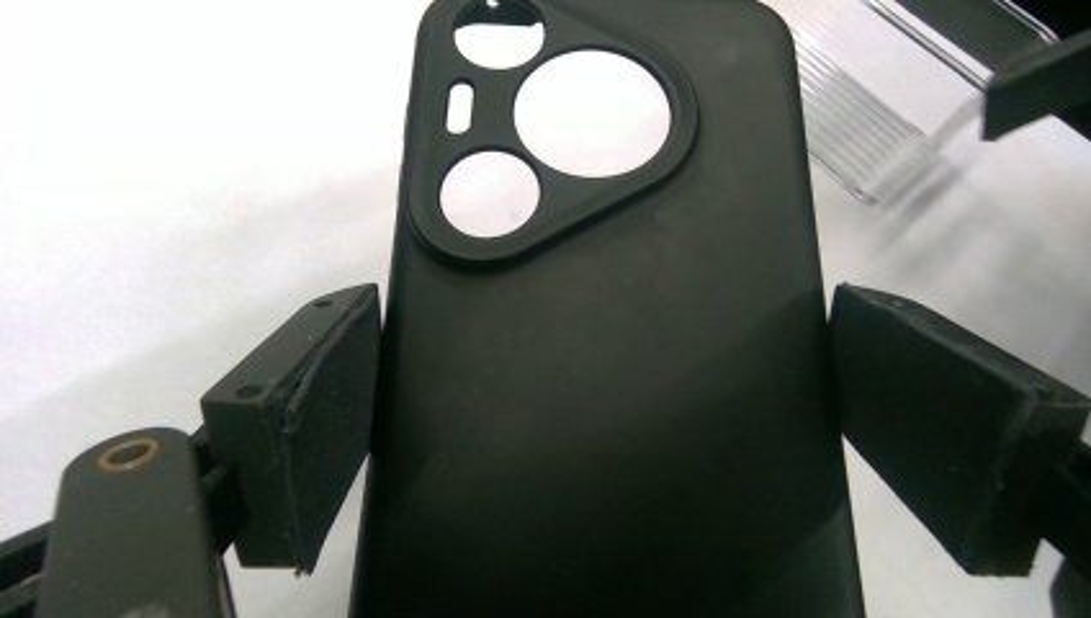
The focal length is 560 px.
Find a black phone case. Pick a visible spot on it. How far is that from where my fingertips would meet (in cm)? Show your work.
Where the fingertips would meet: pixel (595, 319), depth ≈ 11.2 cm
Black phone case: pixel (608, 469), depth ≈ 7.9 cm
Forward = object depth − fingertip depth = 7.9 − 11.2 = -3.3 cm
Right of the fingertips ≈ -0.1 cm
Down from the fingertips ≈ 2.1 cm
Distance = √(forward² + right² + down²) = √((-3.3)² + (-0.1)² + 2.1²) = 3.9 cm
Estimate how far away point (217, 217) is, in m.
0.192
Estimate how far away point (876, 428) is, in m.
0.080
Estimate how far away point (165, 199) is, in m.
0.190
